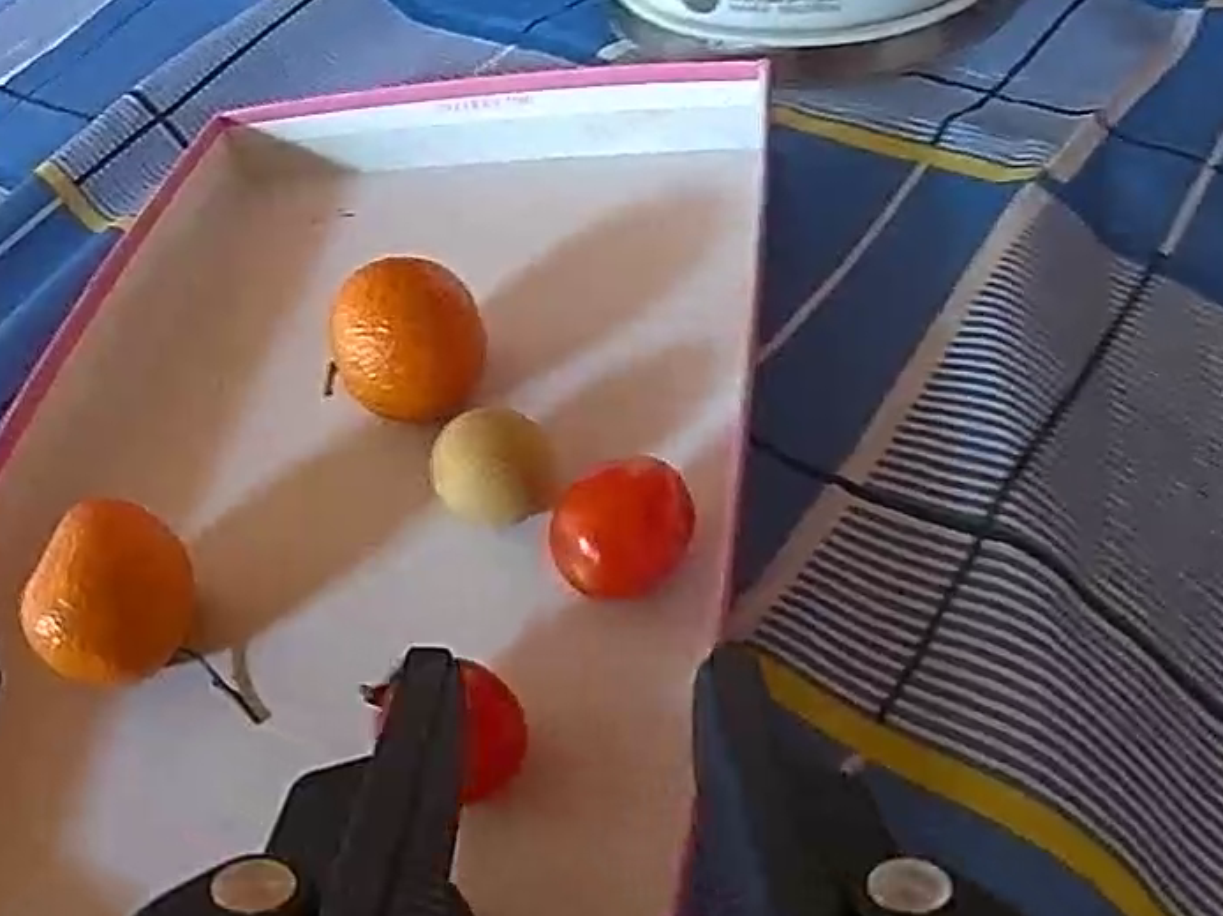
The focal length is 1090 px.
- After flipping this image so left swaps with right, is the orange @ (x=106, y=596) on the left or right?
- Right
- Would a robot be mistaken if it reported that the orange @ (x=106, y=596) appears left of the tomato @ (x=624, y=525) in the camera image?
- No
